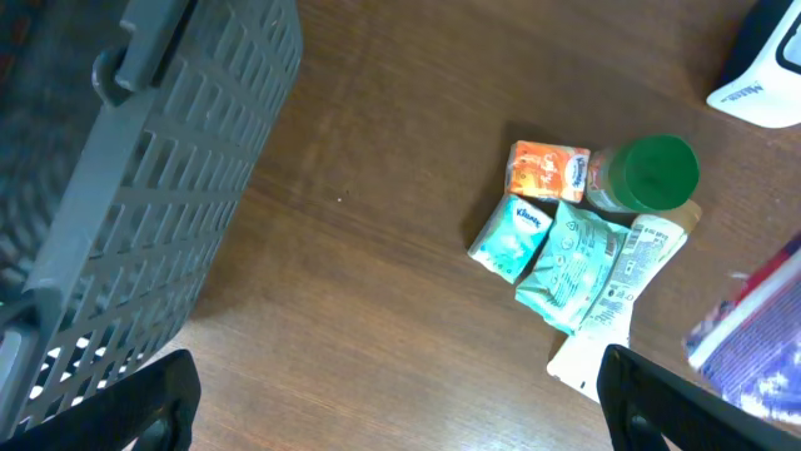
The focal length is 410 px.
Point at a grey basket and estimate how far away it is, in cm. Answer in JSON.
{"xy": [115, 273], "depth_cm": 21.3}
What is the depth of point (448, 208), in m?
0.421
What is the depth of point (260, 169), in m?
0.414
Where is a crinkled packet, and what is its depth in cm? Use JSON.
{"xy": [560, 288], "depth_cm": 38.2}
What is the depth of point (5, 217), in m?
0.393
